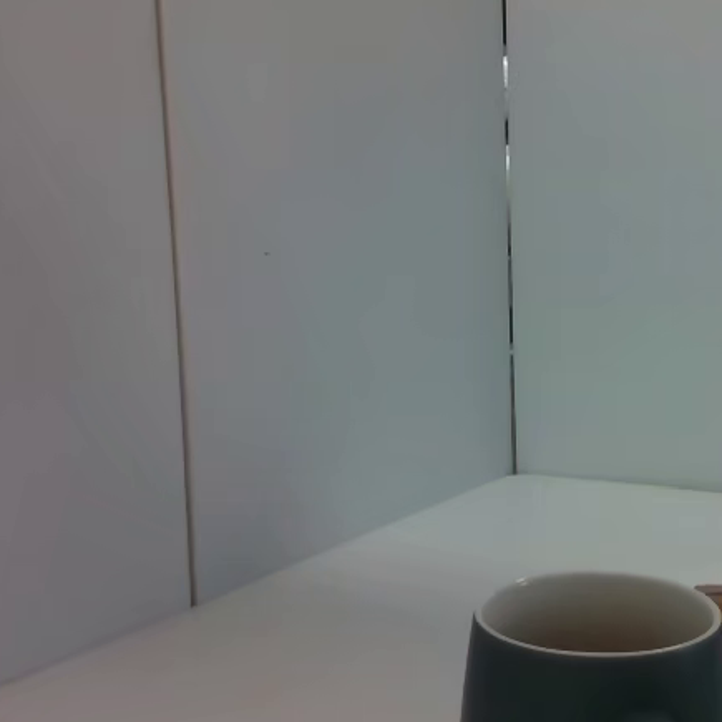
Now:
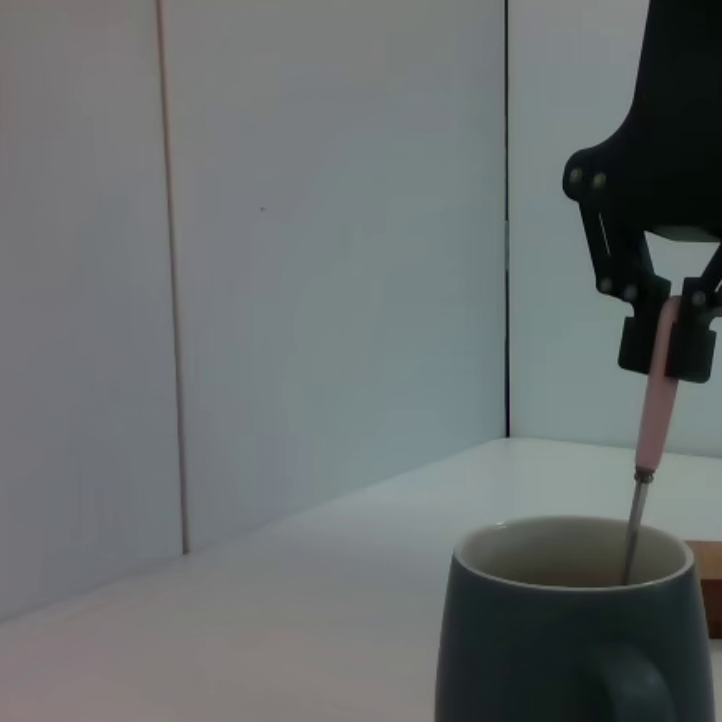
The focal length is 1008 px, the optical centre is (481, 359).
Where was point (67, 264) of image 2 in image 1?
[72, 318]
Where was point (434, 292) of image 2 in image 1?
[439, 332]
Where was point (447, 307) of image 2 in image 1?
[452, 346]
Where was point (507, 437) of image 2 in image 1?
[514, 474]
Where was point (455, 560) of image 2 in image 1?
[476, 623]
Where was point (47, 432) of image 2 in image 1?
[53, 488]
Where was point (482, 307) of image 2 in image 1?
[487, 345]
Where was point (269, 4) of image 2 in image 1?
[271, 51]
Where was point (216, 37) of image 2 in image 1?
[219, 86]
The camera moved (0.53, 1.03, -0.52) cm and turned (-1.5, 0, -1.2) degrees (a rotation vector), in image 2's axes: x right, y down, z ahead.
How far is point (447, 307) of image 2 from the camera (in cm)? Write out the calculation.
Match in image 1: (452, 346)
Lens distortion: small
With the camera's turn undone = (452, 346) rotated by (1.5, 0, 1.2) degrees = (453, 319)
Shift in y = 319 - 307 = 12 px
Pixels from centre = 319 - 359 = -40 px
Depth = (focal length · move down - pixels from centre · move ahead) / shift = (1008 · 1.03 - (-40) · (-0.52)) / 12 = (1038.24 - 20.8) / 12 = 1017.44 / 12 = 84.8 cm
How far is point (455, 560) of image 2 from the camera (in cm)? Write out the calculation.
Match in image 1: (476, 623)
Lens distortion: small
With the camera's turn undone = (476, 623) rotated by (1.5, 0, 1.2) degrees = (471, 595)
Shift in y = 595 - 560 = 35 px
Pixels from centre = 595 - 359 = 236 px
Depth = (focal length · move down - pixels from centre · move ahead) / shift = (1008 · 1.03 - 236 · (-0.52)) / 35 = (1038.24 - (-122.72)) / 35 = 1160.96 / 35 = 33.2 cm
